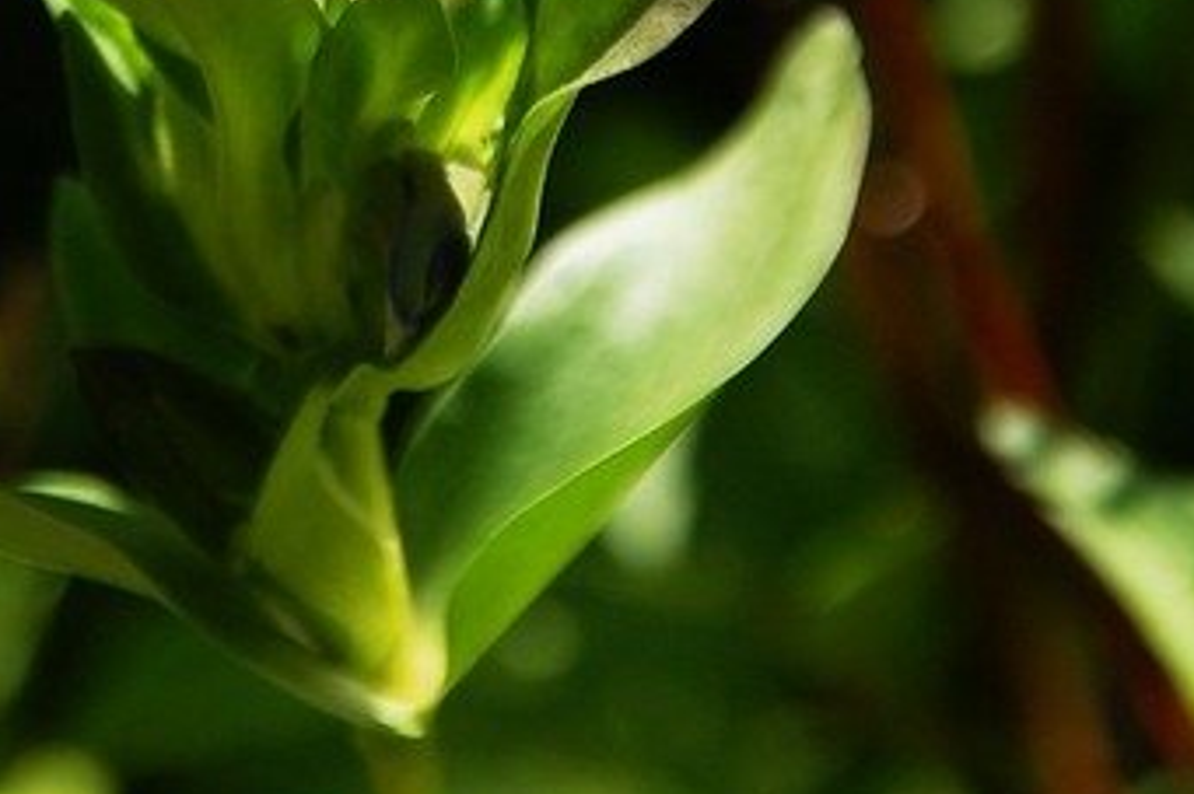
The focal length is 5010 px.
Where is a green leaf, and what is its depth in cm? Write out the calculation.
Location: (625, 344)
Edge pixels: (421, 603), (856, 50)
Size in the image = sqrt((856 - 421)^2 + (603 - 50)^2) = 704 px
Physical size ≈ 5.1 cm
Depth = focal length * physical size / size in the image = 5010 * 5.1 / 704 = 36.3 cm
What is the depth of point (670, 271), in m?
0.37
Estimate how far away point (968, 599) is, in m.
0.47
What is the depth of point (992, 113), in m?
0.49
